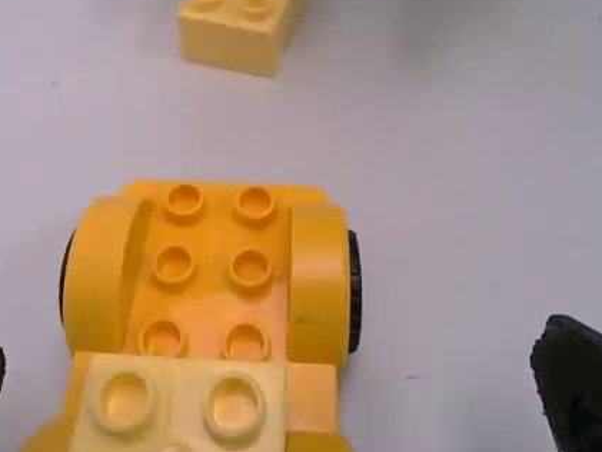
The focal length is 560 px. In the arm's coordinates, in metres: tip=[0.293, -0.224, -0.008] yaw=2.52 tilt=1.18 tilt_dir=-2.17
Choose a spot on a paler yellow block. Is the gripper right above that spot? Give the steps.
Paler yellow block: pixel (240, 13)
Spot straight below the gripper: (267, 366)
Offset right in the image ≈ -0.006 m
Offset up in the image ≈ 0.109 m
Image right, in the arm's axes = (cos(yaw), sin(yaw)) = (cos(2.52), sin(2.52)) = (-0.813, 0.582)
Image up, in the arm's axes = (-sin(yaw), cos(yaw)) = (-0.582, -0.813)
Move = offset right * image right + offset up * image up = -0.006 * (-0.813, 0.582) + 0.109 * (-0.582, -0.813) = (-0.059, -0.092) m
New position = tip + move = (0.293, -0.224) + (-0.059, -0.092) = (0.234, -0.316) m
Distance to move = sqrt((-0.059)^2 + (-0.092)^2) = 0.109 m
Lined up (within 0.02 m)? 0.109 >= 0.02, so no
